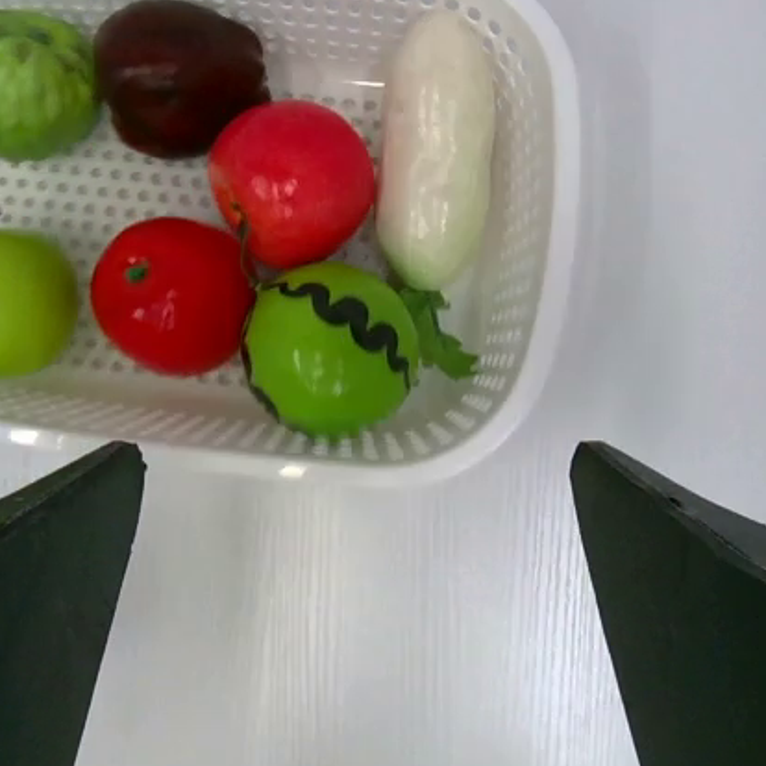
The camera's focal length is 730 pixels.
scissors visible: NO.
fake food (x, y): (x=291, y=180)
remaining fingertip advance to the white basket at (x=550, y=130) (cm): 20.2
